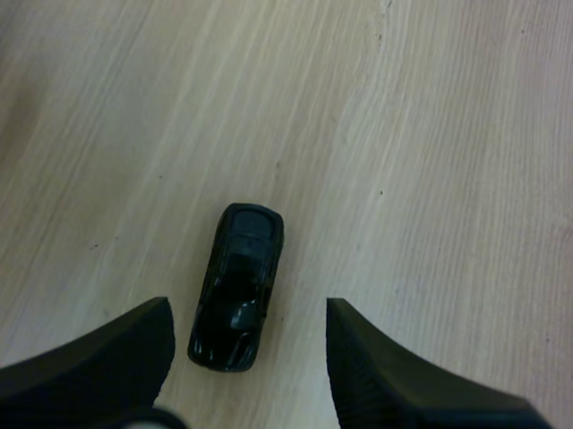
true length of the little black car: 0.066m
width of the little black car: 0.026m
